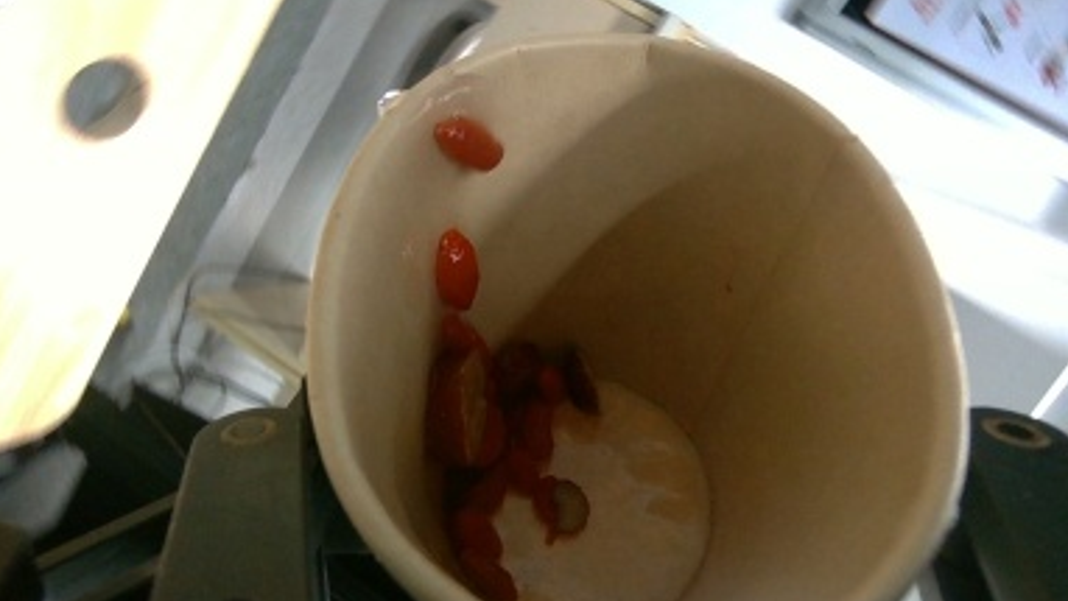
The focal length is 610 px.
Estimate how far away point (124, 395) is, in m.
1.297
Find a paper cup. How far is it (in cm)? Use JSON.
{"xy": [683, 219], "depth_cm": 11.9}
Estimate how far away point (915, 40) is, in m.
1.229
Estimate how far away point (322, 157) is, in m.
1.704
